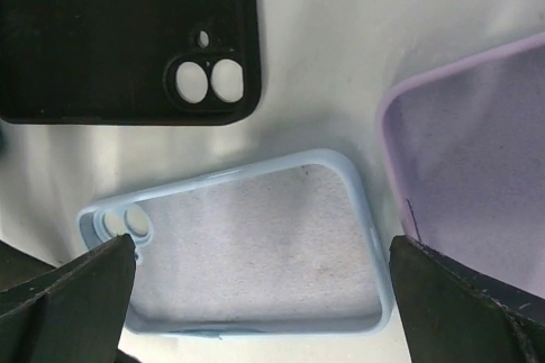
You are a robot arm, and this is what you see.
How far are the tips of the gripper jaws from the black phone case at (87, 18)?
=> Distance is 12.7 cm.
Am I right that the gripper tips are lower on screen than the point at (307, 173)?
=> Yes.
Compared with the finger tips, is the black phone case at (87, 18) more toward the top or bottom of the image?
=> The black phone case at (87, 18) is closer to the top edge than the finger tips.
